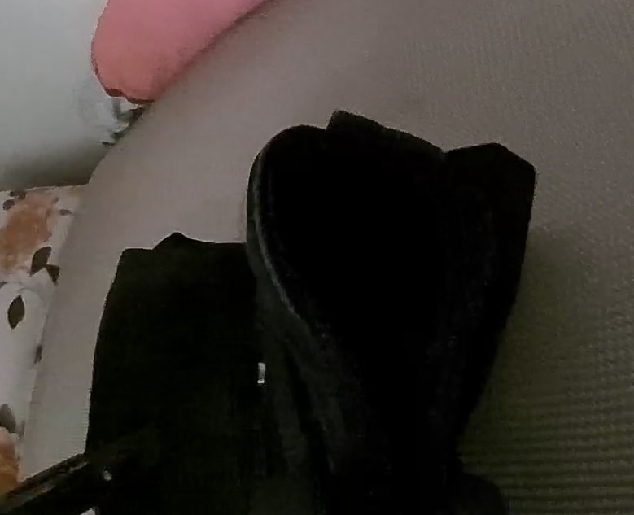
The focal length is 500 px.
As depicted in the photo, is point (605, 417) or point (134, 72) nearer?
point (605, 417)

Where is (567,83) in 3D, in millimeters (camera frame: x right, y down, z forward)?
(94, -70, 169)

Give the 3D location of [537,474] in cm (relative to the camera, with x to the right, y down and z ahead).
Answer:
(6.3, 6.3, 12.6)

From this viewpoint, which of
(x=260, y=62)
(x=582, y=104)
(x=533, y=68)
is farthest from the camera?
(x=260, y=62)

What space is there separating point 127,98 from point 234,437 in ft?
1.856

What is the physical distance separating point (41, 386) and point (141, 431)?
0.525 m

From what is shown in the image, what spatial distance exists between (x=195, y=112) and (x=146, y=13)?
6.02 inches

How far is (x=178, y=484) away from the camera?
0.671ft

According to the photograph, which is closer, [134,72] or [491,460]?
[491,460]

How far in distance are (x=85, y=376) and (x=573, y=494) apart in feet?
1.539

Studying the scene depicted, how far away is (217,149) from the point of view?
394mm

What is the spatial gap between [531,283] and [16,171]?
1.146 meters

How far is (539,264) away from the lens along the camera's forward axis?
15.3 centimetres

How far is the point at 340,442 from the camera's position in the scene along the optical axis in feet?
0.310

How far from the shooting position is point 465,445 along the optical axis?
146 mm

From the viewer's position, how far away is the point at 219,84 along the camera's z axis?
1.507 feet

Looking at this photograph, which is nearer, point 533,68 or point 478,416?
point 478,416

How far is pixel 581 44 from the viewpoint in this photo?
0.559ft

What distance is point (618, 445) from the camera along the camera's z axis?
0.365 ft

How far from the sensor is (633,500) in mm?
101

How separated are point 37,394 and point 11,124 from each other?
1.751 feet

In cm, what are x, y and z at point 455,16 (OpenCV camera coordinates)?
(6.9, -12.9, 23.7)

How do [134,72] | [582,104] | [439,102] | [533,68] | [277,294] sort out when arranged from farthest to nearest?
[134,72] → [439,102] → [533,68] → [582,104] → [277,294]
